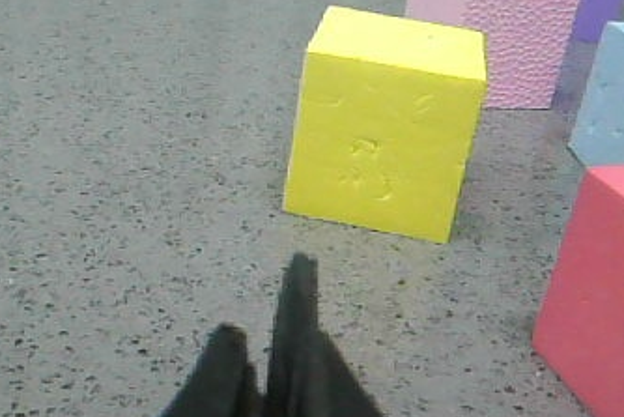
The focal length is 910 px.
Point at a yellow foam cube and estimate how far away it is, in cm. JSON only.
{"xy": [393, 88], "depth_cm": 30.0}
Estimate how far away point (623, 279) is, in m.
0.231
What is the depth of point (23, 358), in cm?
23.7
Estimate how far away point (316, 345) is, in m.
0.112
